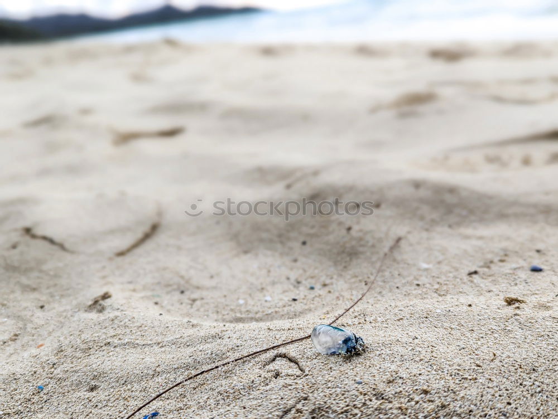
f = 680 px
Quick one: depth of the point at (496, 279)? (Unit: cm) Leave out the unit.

41.5

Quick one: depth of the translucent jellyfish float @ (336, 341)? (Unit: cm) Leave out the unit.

37.2

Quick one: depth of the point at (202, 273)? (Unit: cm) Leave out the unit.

46.6

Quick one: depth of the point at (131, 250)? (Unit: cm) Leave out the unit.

49.0

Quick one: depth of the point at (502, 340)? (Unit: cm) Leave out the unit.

36.8

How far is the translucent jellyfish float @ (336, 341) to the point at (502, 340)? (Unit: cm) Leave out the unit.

8.9

